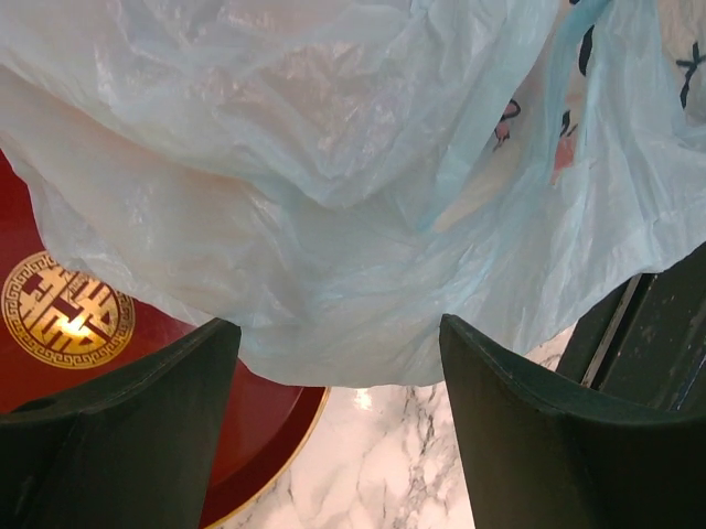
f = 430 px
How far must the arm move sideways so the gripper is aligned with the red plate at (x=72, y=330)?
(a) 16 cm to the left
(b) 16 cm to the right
a

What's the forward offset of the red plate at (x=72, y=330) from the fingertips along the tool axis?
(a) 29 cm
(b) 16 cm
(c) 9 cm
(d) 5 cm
d

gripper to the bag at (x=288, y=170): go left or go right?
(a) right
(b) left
b

